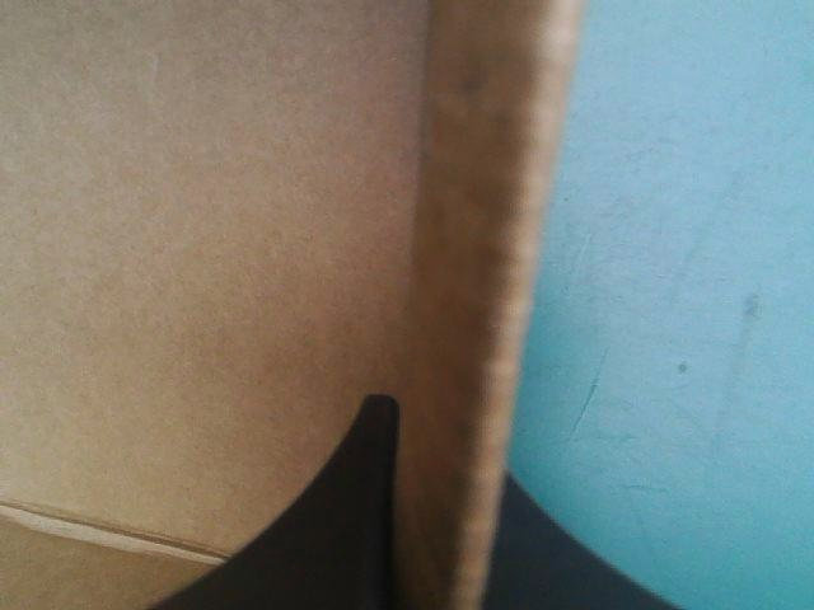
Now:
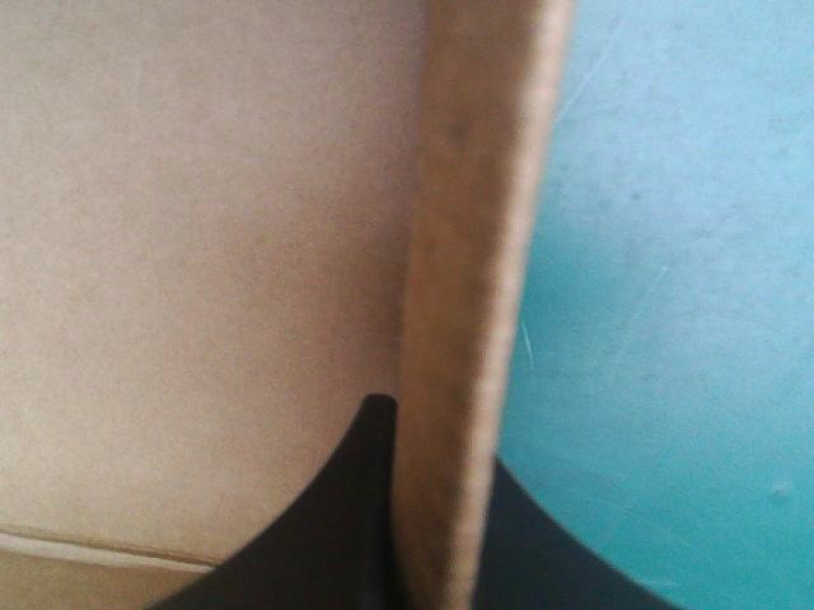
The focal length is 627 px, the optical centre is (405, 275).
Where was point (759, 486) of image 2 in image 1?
[668, 360]
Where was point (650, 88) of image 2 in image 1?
[572, 148]
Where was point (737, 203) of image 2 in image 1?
[624, 200]
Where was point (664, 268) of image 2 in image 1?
[593, 237]
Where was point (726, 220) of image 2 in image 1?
[621, 209]
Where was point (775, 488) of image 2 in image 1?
[677, 361]
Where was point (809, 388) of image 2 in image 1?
[683, 297]
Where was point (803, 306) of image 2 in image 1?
[669, 251]
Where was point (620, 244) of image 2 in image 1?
[568, 226]
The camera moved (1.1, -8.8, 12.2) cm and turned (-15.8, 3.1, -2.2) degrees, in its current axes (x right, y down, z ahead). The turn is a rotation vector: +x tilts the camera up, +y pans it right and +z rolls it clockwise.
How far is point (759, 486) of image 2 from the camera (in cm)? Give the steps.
Match in image 1: (668, 360)
Lens distortion: small
Without the rotation = (668, 360) rotated by (15.8, -3.1, 2.2) degrees = (628, 195)
Parallax in y = 195 - 486 = -291 px
Pixels from centre = 195 - 275 = -80 px
Depth = (focal length × move down - pixels from centre × move ahead) / parallax = (627 × (-8.8) - (-80) × 12.2) / (-291) = (-5517.6 - (-976)) / (-291) = -4541.6 / (-291) = 15.6 cm
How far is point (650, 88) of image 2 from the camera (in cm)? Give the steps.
Match in image 1: (572, 148)
Lens distortion: small
Without the rotation = (572, 148) rotated by (15.8, -3.1, 2.2) degrees = (559, -38)
Parallax in y = -38 - 88 = -126 px
Pixels from centre = -38 - 275 = -313 px
Depth = (focal length × move down - pixels from centre × move ahead) / parallax = (627 × (-8.8) - (-313) × 12.2) / (-126) = (-5517.6 - (-3818.6)) / (-126) = -1699 / (-126) = 13.5 cm
